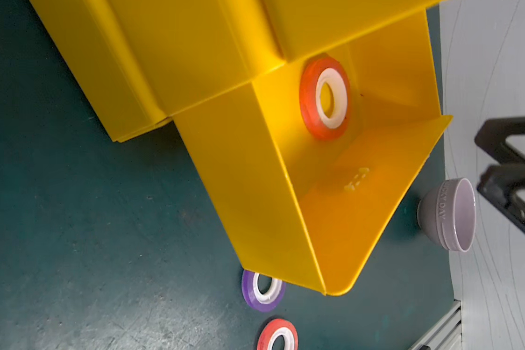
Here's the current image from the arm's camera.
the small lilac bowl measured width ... 10.4 cm
